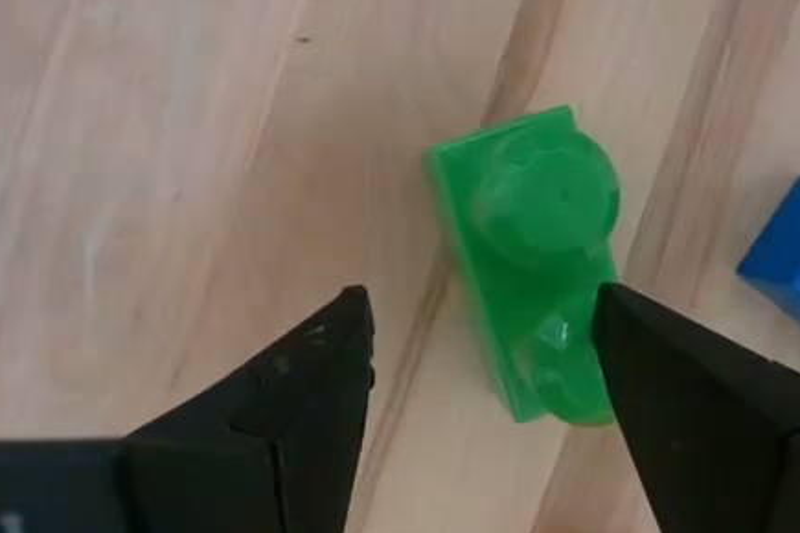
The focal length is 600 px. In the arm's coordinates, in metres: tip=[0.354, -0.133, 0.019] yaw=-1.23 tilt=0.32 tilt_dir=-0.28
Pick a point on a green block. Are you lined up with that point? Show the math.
Green block: pixel (537, 199)
Going straight down, the gripper lands at: (453, 294)
Offset right in the image: about 0.007 m
Offset up in the image: about 0.023 m
Image right, in the arm's axes = (cos(yaw), sin(yaw)) = (cos(-1.23), sin(-1.23)) = (0.334, -0.942)
Image up, in the arm's axes = (-sin(yaw), cos(yaw)) = (0.942, 0.334)
Move = offset right * image right + offset up * image up = 0.007 * (0.334, -0.942) + 0.023 * (0.942, 0.334) = (0.024, 0.001) m
New position = tip + move = (0.354, -0.133) + (0.024, 0.001) = (0.378, -0.132) m
Distance to move = sqrt(0.024^2 + 0.001^2) = 0.024 m
Lined up (within 0.02 m)? 0.024 >= 0.02, so no
